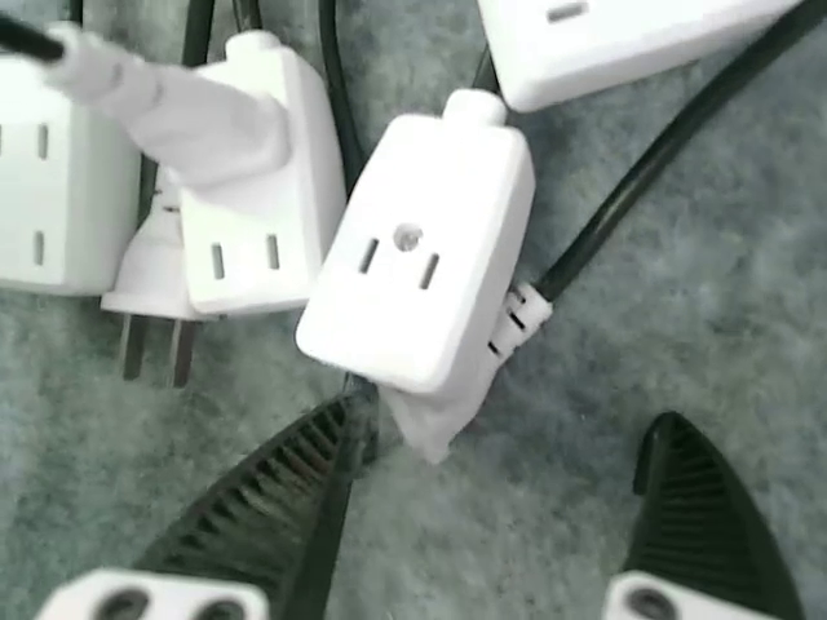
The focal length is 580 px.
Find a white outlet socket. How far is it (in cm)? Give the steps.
Position in the image: (421, 251)
Edges: (373, 382), (492, 94)
Span in pixels = √((492 − 373)² + (382 − 94)²) = 312 px
Physical span ≈ 5.6 cm
Depth = focal length × physical span / span in pixels = 580 × 5.6 / 312 = 10.4 cm
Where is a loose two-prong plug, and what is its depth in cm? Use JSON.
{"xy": [145, 277], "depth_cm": 12.6}
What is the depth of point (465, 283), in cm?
9.7
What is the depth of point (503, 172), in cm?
9.9
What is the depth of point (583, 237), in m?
0.115
